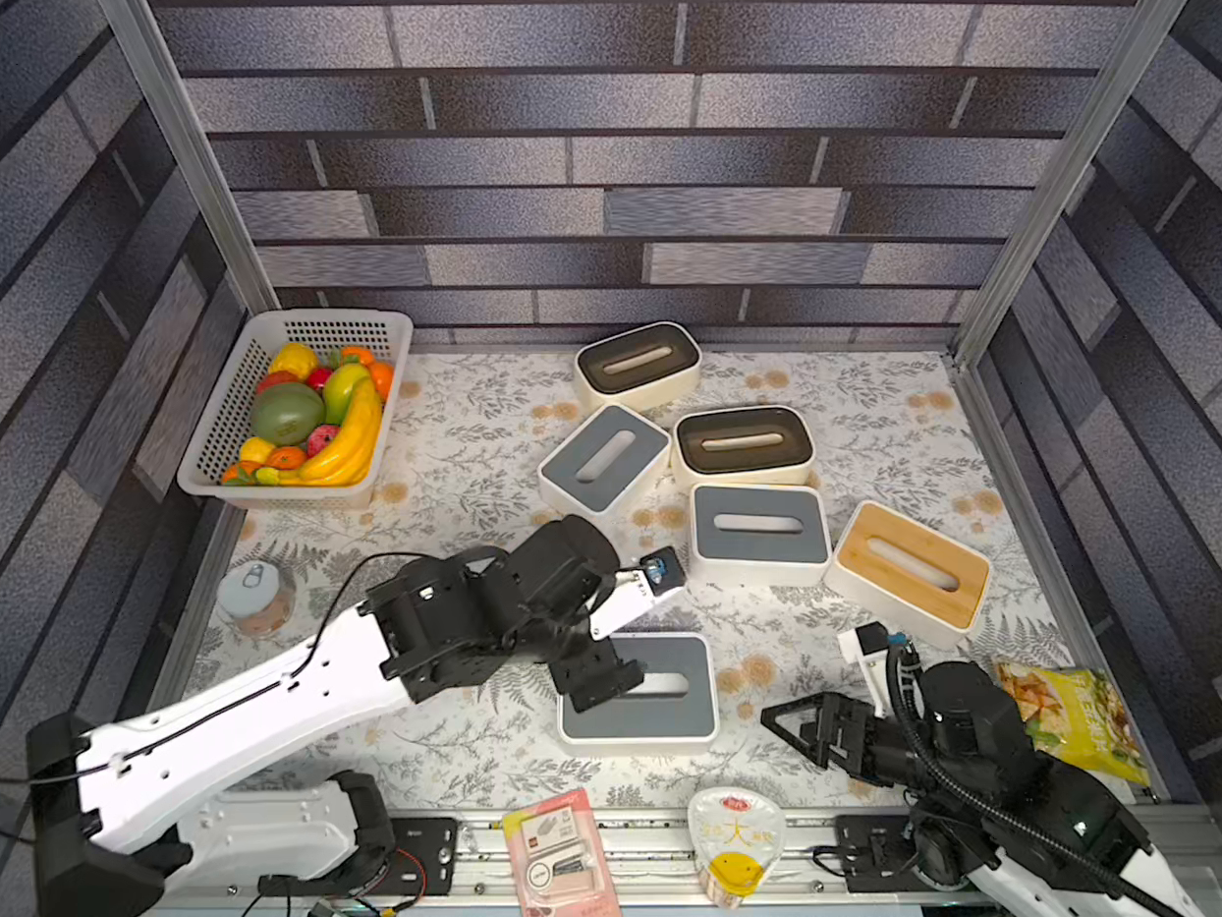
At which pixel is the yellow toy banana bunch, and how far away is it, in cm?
(344, 462), 97.9 cm
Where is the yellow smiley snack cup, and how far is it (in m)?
(736, 833), 0.689 m
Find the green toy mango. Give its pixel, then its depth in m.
(287, 413), 1.030 m
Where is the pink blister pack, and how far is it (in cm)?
(563, 875), 72.3 cm
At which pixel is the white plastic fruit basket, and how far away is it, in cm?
(297, 411), 104.1 cm
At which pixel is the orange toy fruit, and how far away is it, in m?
(380, 372), 1.117 m
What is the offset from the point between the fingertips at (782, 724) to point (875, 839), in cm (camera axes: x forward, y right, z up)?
1.3, 10.3, -12.8
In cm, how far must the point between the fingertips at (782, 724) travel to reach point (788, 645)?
17.1
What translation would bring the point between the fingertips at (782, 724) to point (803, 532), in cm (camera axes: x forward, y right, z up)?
21.3, 8.5, 16.7
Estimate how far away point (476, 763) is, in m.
0.818
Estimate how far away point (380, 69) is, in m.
0.901
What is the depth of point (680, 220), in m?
1.089
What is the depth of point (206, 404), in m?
1.026
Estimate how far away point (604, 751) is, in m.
0.819
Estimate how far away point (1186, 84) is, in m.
0.815
